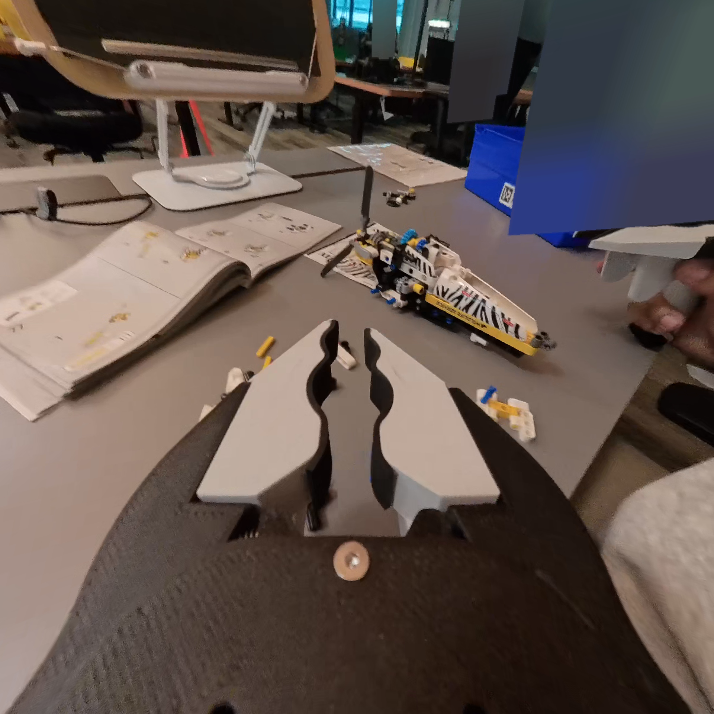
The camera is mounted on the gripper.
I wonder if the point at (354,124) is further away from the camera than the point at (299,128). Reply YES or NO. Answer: NO
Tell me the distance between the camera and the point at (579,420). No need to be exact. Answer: Approx. 23cm
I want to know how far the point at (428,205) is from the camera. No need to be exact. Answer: Approx. 53cm
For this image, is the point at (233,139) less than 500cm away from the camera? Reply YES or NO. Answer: YES
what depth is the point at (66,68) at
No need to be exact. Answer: Approx. 28cm
